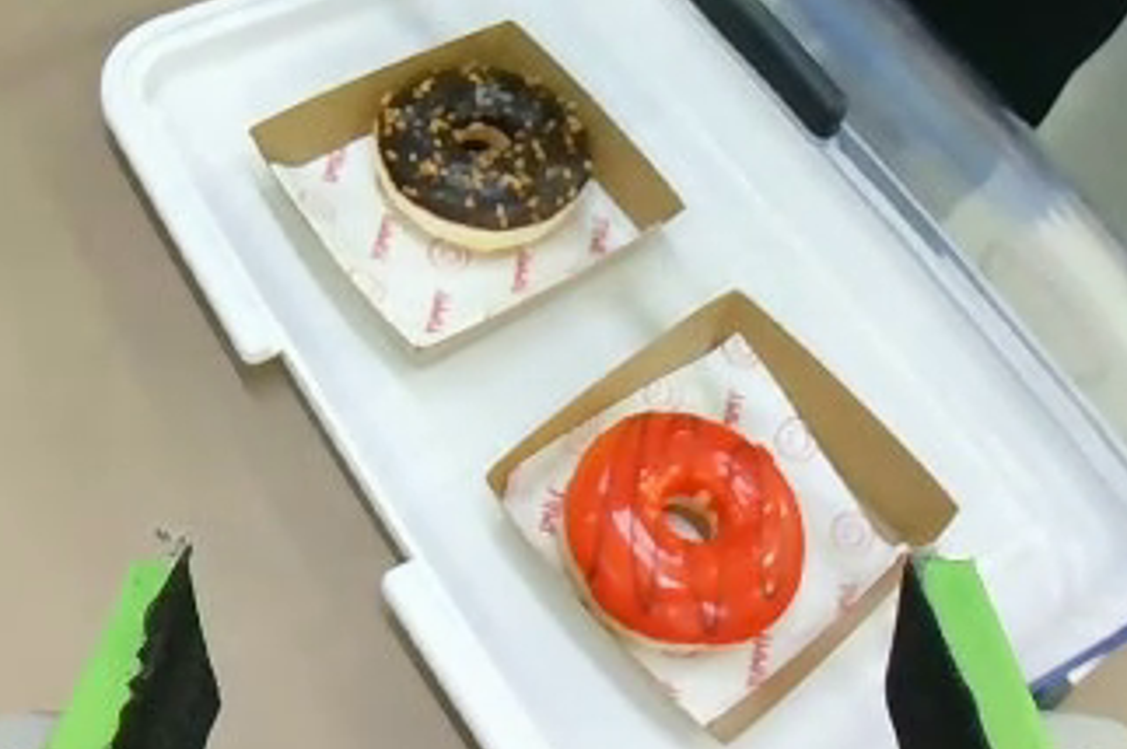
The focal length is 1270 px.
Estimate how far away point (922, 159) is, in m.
0.36
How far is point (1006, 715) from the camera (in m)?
0.10
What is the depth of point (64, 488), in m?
0.45
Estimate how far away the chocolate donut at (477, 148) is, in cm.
54.4
